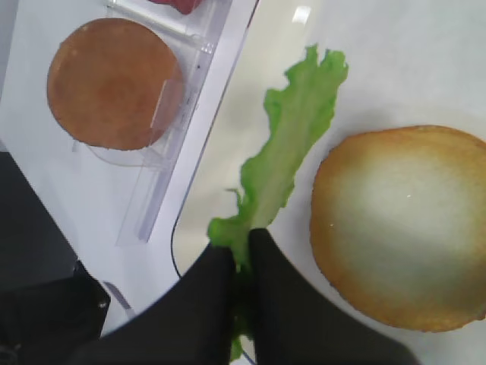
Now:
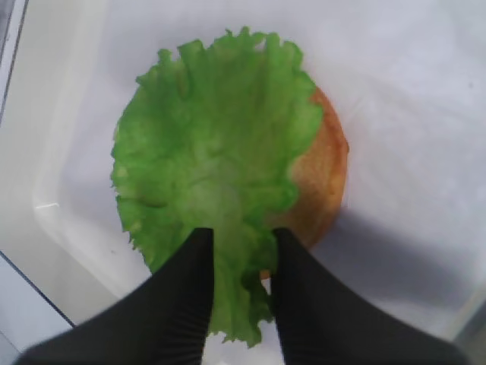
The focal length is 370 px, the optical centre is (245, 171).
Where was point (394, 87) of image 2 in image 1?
out of view
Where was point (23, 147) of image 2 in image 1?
[208, 194]
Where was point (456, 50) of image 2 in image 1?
out of view
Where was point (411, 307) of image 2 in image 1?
out of view
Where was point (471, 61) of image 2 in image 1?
out of view
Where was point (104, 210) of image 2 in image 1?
hidden
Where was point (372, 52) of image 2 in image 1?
out of view
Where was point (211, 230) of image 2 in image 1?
on the gripper
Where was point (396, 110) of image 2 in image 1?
out of view
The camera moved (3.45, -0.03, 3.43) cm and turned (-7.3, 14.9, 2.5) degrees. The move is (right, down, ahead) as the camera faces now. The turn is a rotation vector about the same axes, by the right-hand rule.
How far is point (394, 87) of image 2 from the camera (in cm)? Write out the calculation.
Match in image 1: out of view, so can't triangulate
Depth ≈ 13.6 cm
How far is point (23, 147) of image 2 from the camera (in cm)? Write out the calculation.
Match in image 1: (208, 194)
Lens distortion: small
Without the rotation = (208, 194) rotated by (7.3, -14.9, -2.5) degrees = (106, 150)
Shift in x = 106 − 23 = 83 px
Pixels from centre = 106 − 245 = -139 px
Depth = (focal length × move right − pixels from centre × move ahead) ÷ shift = (370 × 3.45 − (-139) × 3.43) ÷ 83 = (1276.5 − (-476.77)) ÷ 83 = 1753.27 ÷ 83 = 21.1 cm
